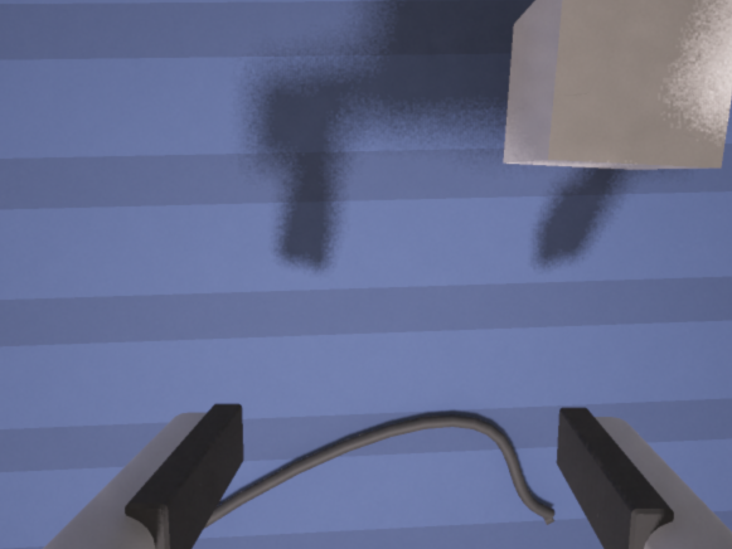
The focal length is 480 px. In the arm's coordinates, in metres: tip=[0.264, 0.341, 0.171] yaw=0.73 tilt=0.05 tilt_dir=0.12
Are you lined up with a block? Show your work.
Block: pixel (625, 71)
Going straight down, the gripper lands at: (392, 326)
Error right in the image: about 0.056 m
Error up in the image: about 0.080 m
Image right, in the arm's axes = (cos(yaw), sin(yaw)) = (cos(0.73), sin(0.73)) = (0.745, 0.667)
Image up, in the arm's axes = (-sin(yaw), cos(yaw)) = (-0.667, 0.745)
Move = error right * image right + error up * image up = 0.056 * (0.745, 0.667) + 0.080 * (-0.667, 0.745) = (-0.012, 0.097) m
Target = tip + move = (0.264, 0.341) + (-0.012, 0.097) = (0.252, 0.438) m
Distance to move = sqrt((-0.012)^2 + 0.097^2) = 0.098 m
Lined up (within 0.02 m)? 0.098 >= 0.02, so no
